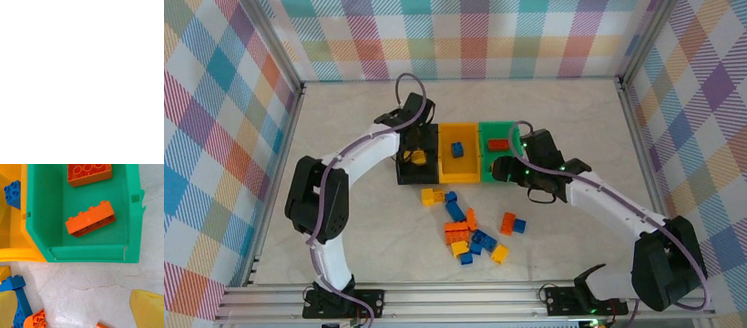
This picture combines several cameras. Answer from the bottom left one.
What's the camera's distance to the green bin at 134,215? 11.7 centimeters
If I'm looking through this camera, how far away is the point at 78,264? 21.2 centimeters
Estimate the distance that separates the point at 133,279 and the green bin at 134,215. 10.2 centimeters
Depth to the point at 147,250, please. 18.2 centimeters
How far back from the lens is the point at 115,307? 19.0 centimeters
